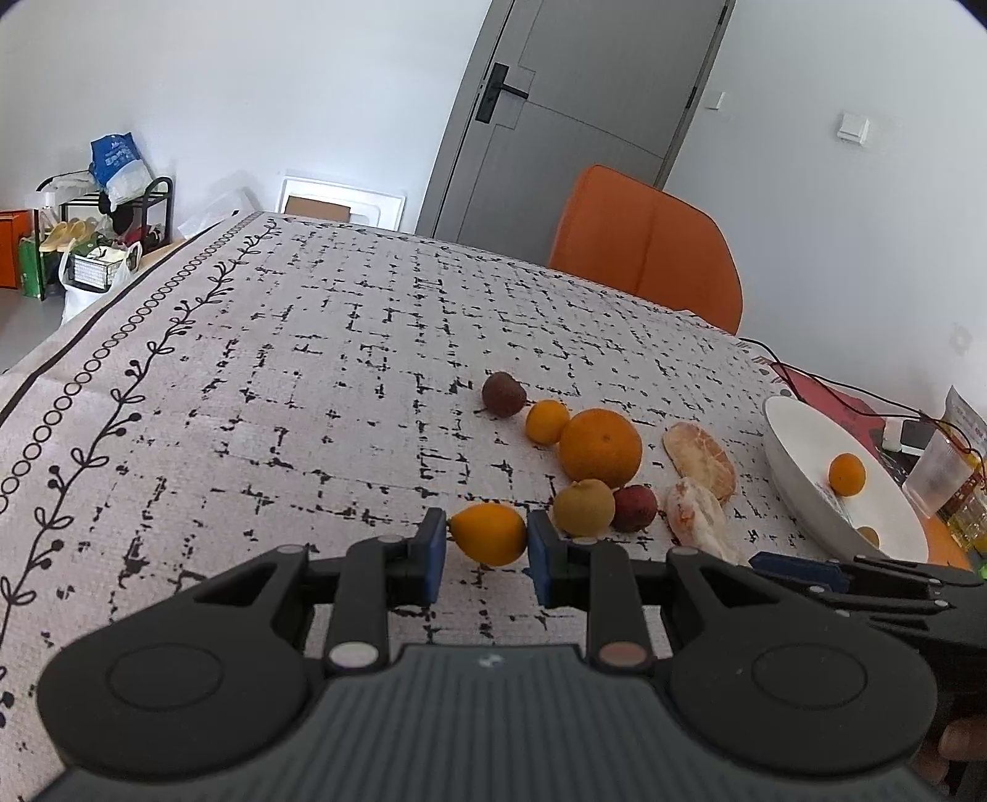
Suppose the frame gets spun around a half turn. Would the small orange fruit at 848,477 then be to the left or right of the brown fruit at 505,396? Left.
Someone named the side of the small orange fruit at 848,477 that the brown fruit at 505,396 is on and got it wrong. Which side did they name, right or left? Right.
